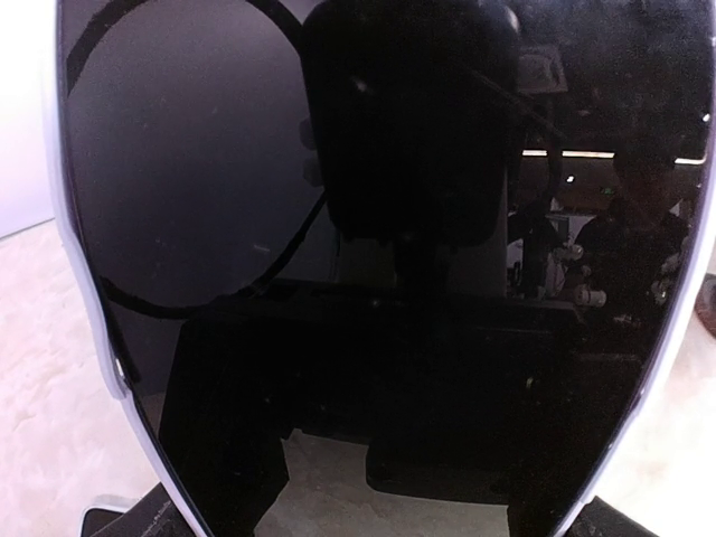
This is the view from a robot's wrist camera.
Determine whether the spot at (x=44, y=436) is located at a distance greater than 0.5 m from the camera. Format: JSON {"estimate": false}
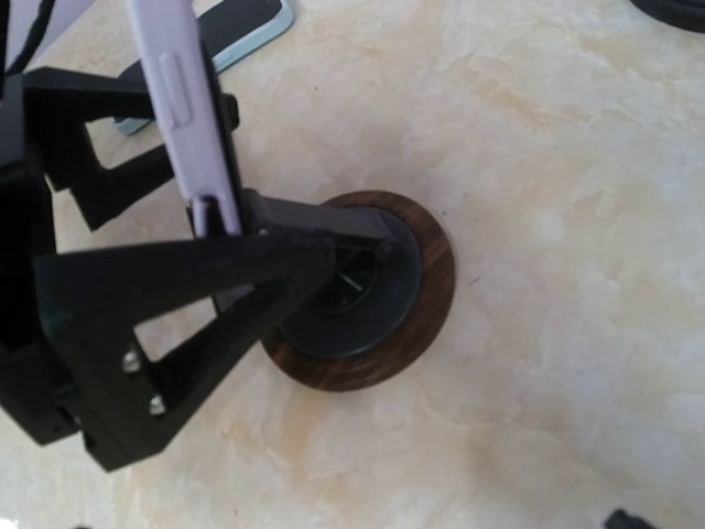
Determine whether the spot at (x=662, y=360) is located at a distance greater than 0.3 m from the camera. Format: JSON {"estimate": false}
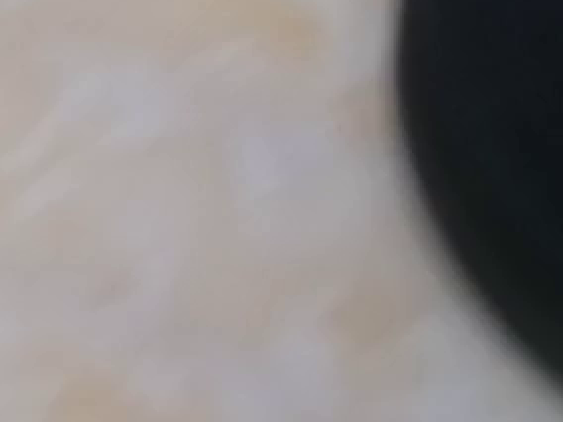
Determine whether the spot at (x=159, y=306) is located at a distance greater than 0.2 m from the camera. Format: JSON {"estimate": false}
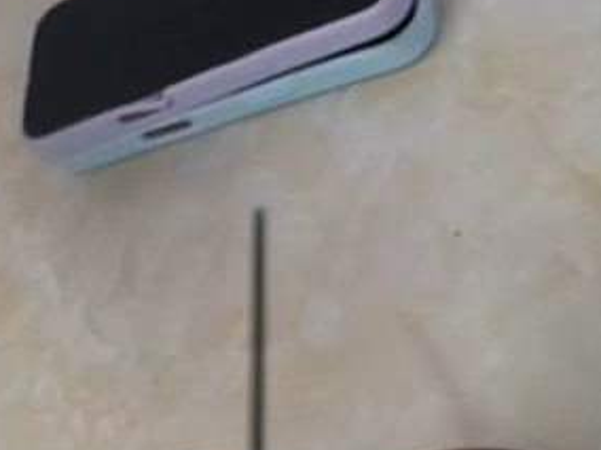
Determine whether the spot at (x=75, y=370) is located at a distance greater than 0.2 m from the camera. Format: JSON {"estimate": true}
